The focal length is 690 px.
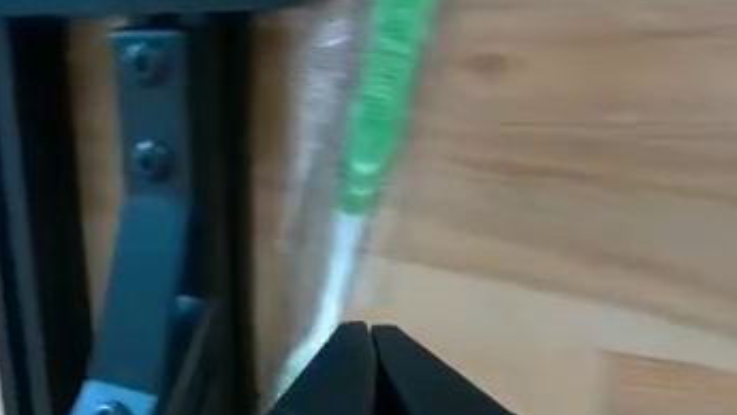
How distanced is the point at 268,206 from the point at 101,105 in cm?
5.2

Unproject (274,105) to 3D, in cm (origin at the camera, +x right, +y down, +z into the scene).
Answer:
(-2.2, -2.3, 16.0)

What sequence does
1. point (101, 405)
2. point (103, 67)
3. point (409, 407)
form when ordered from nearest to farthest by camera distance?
point (409, 407) < point (101, 405) < point (103, 67)

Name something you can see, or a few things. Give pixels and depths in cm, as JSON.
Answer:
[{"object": "black frame rail", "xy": [189, 167], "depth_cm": 14.4}, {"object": "green toothbrush", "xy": [385, 50], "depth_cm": 14.7}]

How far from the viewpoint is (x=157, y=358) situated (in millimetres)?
139

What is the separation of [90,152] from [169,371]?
7.0 cm

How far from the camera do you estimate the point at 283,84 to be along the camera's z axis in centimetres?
15.8

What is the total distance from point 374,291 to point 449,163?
3.6 cm

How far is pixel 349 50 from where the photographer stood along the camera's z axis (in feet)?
0.488

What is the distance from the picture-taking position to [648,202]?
13.9 centimetres

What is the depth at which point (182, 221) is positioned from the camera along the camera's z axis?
144mm

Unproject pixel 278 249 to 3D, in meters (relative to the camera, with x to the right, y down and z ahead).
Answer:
(-0.022, 0.010, 0.169)

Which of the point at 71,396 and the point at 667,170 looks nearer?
the point at 667,170

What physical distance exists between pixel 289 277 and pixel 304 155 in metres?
0.031

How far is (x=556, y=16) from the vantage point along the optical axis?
0.449 feet

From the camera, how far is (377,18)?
14.6 cm

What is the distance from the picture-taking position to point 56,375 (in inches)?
7.14

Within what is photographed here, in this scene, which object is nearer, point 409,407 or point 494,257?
point 409,407
